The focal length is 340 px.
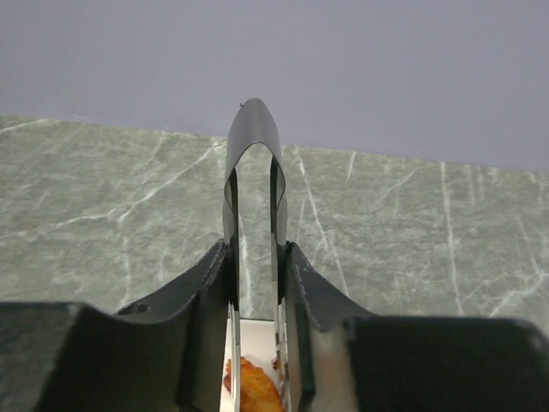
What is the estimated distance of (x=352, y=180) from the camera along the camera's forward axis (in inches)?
18.84

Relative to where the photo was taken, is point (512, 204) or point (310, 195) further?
point (512, 204)

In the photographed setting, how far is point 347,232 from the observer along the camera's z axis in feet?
1.385

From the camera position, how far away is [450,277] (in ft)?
1.331

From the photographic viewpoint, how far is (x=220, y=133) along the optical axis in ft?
1.603

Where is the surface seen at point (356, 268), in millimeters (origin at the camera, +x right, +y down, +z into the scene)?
(97, 70, 393)

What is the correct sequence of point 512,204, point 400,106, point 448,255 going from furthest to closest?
1. point 512,204
2. point 400,106
3. point 448,255

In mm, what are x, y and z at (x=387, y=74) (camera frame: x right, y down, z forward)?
(145, -170, 424)

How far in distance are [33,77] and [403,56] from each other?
0.463 metres

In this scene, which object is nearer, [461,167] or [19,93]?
[19,93]

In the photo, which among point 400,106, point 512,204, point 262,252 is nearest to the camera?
point 262,252

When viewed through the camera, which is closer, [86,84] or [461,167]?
[86,84]

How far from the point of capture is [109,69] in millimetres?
414

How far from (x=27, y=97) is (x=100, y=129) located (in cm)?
9.6

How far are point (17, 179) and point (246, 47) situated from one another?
312mm

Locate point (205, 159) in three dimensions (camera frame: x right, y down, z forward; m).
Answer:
(-0.093, -0.067, 0.459)

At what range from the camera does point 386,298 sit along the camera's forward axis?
376 mm

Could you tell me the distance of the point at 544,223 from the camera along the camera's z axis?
1.607 feet

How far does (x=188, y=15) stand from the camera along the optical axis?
366 millimetres

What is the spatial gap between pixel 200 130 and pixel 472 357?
48.7 centimetres

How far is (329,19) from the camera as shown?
0.370 m

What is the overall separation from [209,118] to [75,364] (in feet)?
1.517

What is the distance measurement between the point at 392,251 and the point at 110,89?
417 millimetres
